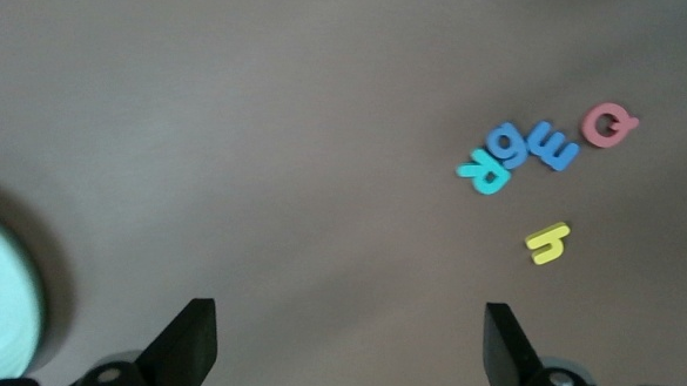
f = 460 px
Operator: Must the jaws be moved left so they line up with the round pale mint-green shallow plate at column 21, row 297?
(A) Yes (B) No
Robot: (A) Yes
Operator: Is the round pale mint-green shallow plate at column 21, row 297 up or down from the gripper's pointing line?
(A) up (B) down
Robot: (B) down
